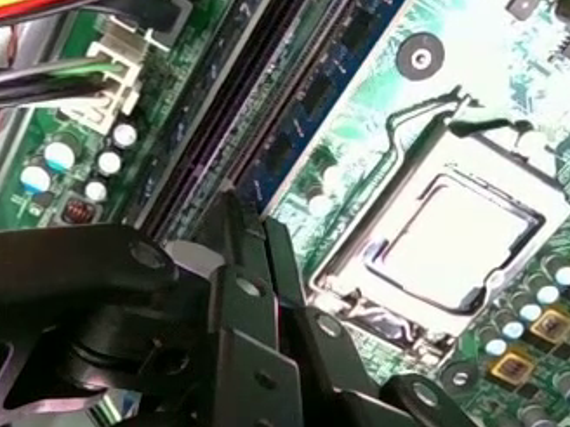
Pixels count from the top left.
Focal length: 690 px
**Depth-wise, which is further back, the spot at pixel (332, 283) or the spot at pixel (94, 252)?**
The spot at pixel (332, 283), I'd say.

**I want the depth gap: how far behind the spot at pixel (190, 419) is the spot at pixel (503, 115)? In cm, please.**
Close to 10.4 cm.

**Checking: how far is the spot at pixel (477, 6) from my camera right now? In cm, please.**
That's 17.9 cm.

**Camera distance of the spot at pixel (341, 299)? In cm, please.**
Approximately 20.9 cm.

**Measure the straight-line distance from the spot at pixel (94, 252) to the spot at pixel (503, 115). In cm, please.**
That's roughly 12.5 cm.

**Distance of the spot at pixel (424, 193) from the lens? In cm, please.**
Estimated at 19.5 cm.

